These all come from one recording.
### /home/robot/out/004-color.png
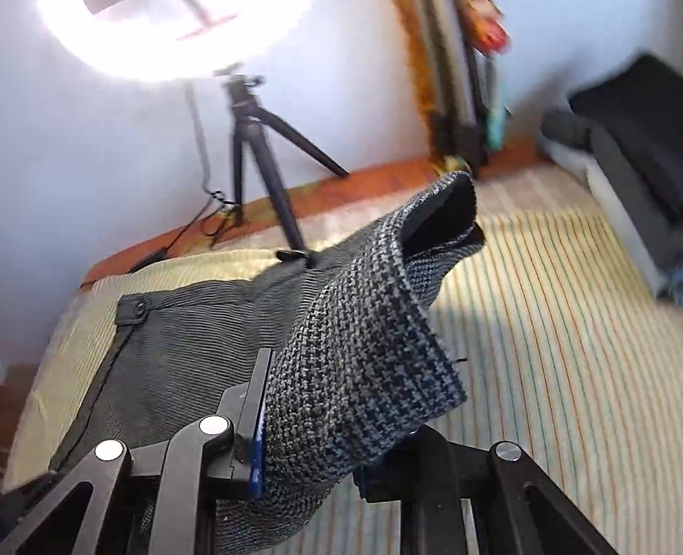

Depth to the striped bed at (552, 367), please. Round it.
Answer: 0.21 m.
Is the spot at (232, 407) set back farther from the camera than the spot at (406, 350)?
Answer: Yes.
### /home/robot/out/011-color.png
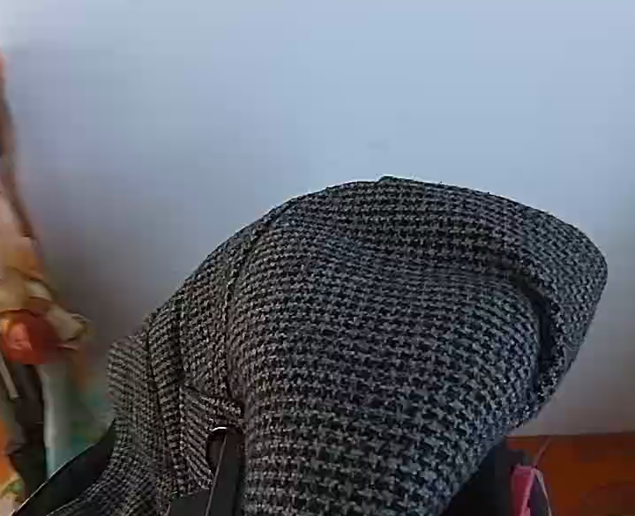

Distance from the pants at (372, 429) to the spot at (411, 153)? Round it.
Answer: 0.20 m.
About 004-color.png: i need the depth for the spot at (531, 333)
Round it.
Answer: 0.23 m.
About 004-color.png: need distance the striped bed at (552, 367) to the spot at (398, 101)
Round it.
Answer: 0.32 m.
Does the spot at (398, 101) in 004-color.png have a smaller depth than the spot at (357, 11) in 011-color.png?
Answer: No.
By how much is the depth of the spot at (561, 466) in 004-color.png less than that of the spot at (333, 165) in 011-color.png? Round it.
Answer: 0.11 m.
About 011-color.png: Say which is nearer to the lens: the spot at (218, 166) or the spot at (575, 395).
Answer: The spot at (218, 166).
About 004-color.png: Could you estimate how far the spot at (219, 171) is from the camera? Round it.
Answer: 0.42 m.
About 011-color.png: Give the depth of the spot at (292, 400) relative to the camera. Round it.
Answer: 0.09 m.
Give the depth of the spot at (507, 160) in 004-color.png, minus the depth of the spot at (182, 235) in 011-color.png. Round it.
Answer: 0.06 m.
